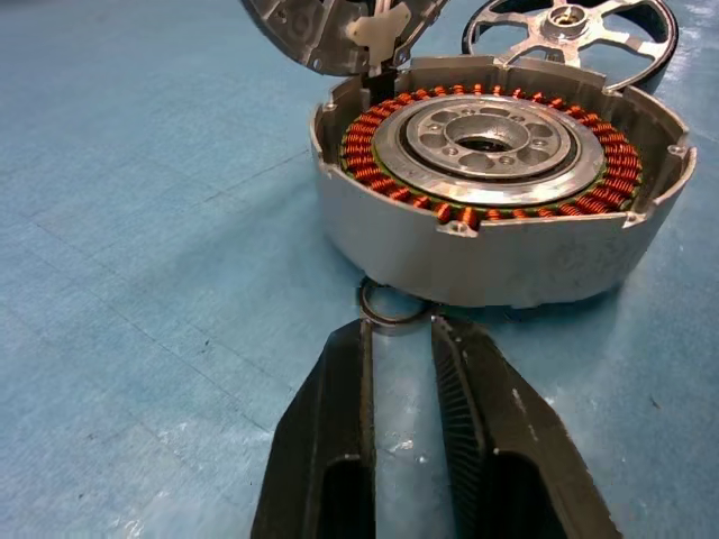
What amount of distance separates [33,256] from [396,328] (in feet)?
0.374

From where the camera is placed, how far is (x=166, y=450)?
0.093m

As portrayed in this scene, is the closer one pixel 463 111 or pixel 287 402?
pixel 287 402

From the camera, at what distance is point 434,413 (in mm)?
97

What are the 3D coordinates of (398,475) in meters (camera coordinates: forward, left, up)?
(0.088, -0.008, -0.040)

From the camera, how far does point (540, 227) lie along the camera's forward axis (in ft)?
0.289

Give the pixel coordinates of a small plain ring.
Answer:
(392,304)

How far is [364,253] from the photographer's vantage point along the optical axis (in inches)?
4.18

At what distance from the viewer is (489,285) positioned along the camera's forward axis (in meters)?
0.098

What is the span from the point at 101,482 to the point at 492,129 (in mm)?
131

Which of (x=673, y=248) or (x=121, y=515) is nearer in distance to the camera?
(x=121, y=515)

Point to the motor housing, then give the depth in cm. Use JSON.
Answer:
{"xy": [494, 192], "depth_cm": 10.5}

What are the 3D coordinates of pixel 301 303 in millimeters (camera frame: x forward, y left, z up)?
(120, 16, -8)

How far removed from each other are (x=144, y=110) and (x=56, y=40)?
5.38 inches

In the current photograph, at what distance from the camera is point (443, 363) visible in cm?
9.1

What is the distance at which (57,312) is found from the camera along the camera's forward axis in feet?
0.392

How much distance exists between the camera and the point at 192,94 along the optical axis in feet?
0.704

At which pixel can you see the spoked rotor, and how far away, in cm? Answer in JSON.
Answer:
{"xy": [572, 28], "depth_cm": 17.5}

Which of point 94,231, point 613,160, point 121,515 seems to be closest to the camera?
point 121,515

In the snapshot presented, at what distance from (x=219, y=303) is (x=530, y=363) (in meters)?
0.081
